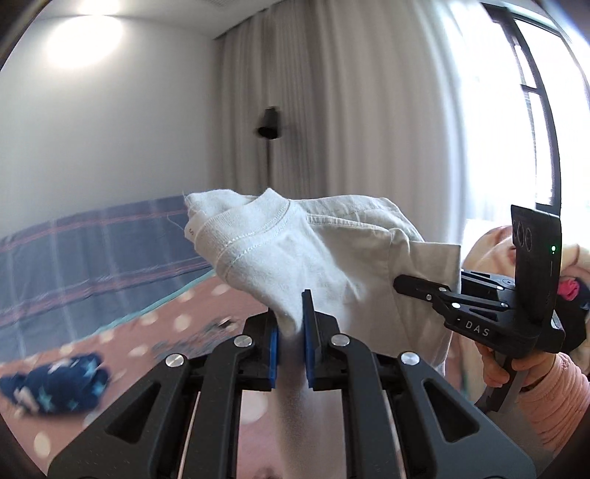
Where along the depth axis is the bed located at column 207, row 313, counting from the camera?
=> approx. 71.4 centimeters
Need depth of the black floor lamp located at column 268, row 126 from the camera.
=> approx. 96.7 centimeters
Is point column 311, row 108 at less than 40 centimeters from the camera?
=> no
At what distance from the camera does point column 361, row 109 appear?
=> approx. 94.3 centimeters
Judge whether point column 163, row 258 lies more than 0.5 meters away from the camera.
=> yes
